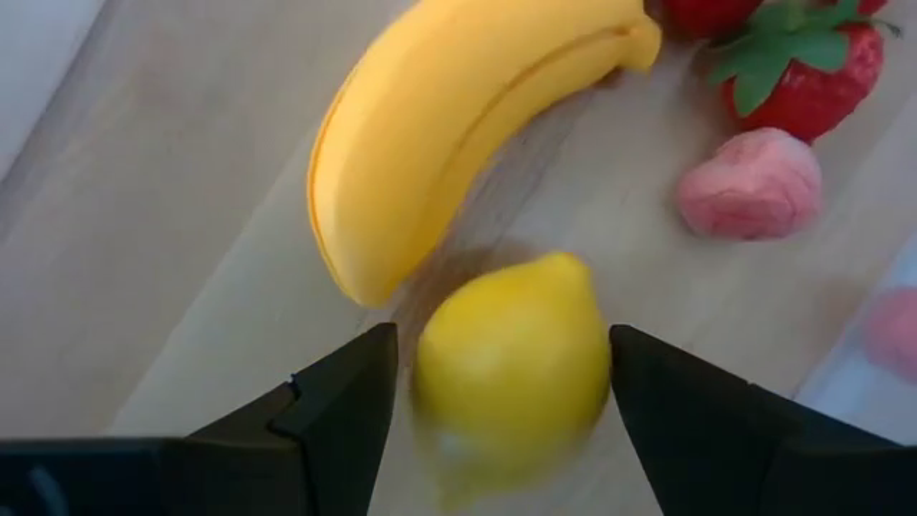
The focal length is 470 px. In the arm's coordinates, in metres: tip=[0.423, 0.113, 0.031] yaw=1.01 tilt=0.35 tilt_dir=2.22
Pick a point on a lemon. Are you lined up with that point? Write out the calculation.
Lemon: pixel (515, 367)
Spot straight below the gripper: (505, 343)
Error right in the image ≈ -0.001 m
Error up in the image ≈ -0.002 m
Image right, in the arm's axes = (cos(yaw), sin(yaw)) = (cos(1.01), sin(1.01)) = (0.532, 0.847)
Image up, in the arm's axes = (-sin(yaw), cos(yaw)) = (-0.847, 0.532)
Move = error right × image right + error up × image up = -0.001 × (0.532, 0.847) + (-0.002) × (-0.847, 0.532) = (0.001, -0.002) m
Target = tip + move = (0.423, 0.113) + (0.001, -0.002) = (0.424, 0.111) m
Length of the move = √(0.001² + (-0.002)²) = 0.002 m
Lined up (within 0.02 m)? 0.002 < 0.02, so yes
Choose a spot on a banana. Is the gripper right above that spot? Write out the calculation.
Banana: pixel (447, 121)
Spot straight below the gripper: (505, 343)
Error right in the image ≈ -0.015 m
Error up in the image ≈ 0.048 m
Image right, in the arm's axes = (cos(yaw), sin(yaw)) = (cos(1.01), sin(1.01)) = (0.532, 0.847)
Image up, in the arm's axes = (-sin(yaw), cos(yaw)) = (-0.847, 0.532)
Move = error right × image right + error up × image up = -0.015 × (0.532, 0.847) + 0.048 × (-0.847, 0.532) = (-0.049, 0.013) m
Target = tip + move = (0.423, 0.113) + (-0.049, 0.013) = (0.374, 0.126) m
Length of the move = √((-0.049)² + 0.013²) = 0.051 m
Lined up (within 0.02 m)? 0.051 ≥ 0.02, so no
